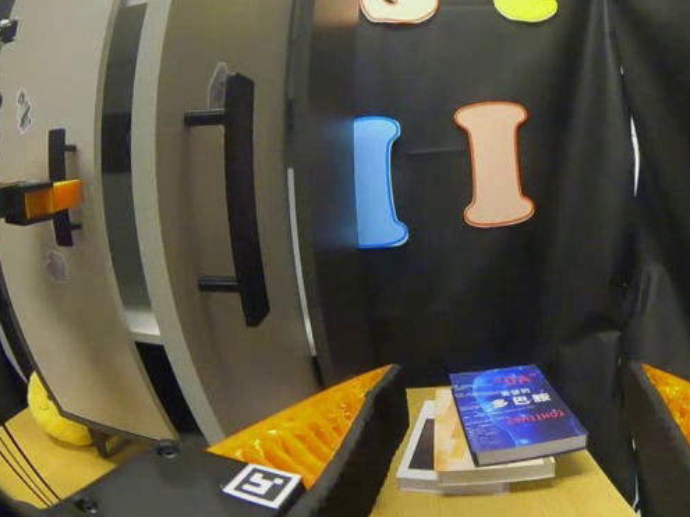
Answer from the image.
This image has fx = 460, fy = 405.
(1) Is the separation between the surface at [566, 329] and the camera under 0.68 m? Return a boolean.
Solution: False
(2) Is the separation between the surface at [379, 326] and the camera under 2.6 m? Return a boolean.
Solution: True
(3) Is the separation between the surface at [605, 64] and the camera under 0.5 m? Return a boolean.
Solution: False
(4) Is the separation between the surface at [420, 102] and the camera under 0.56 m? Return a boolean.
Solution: False
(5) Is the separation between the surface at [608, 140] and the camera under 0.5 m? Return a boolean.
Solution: False
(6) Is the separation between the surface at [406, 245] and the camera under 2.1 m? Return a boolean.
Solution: True
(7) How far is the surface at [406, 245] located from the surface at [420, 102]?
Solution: 0.357 m.
